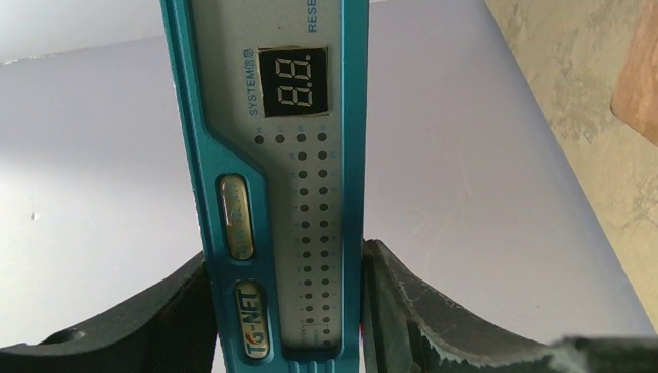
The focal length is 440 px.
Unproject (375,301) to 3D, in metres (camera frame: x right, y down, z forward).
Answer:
(0.012, 0.029, 0.113)

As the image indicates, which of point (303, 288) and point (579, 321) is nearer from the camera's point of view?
point (303, 288)

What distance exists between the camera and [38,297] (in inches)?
20.69

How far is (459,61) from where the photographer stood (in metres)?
0.638

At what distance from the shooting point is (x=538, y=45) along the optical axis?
542 mm

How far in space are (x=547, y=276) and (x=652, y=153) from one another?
17.0 cm

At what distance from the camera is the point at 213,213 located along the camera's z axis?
0.358 ft

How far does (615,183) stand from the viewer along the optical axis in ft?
1.479

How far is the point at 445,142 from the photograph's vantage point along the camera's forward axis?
57.8 centimetres

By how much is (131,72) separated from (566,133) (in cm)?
62.7

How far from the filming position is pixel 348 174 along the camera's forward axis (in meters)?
0.108

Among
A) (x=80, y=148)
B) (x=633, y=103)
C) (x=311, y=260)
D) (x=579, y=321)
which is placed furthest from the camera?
(x=80, y=148)

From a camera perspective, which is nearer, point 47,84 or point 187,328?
point 187,328

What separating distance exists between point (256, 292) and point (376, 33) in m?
0.622

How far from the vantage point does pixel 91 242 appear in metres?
0.554

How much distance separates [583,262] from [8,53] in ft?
2.892

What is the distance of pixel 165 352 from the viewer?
75mm

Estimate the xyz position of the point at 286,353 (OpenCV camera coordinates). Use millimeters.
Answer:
(-13, 51, 135)

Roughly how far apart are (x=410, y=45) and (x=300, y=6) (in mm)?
612

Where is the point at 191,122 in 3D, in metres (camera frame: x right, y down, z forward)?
(-0.032, -0.015, 0.099)

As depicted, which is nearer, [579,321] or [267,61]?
[267,61]

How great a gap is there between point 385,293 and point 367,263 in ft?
0.084

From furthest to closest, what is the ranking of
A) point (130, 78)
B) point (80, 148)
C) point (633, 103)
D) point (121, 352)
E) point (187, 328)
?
point (130, 78)
point (80, 148)
point (633, 103)
point (187, 328)
point (121, 352)
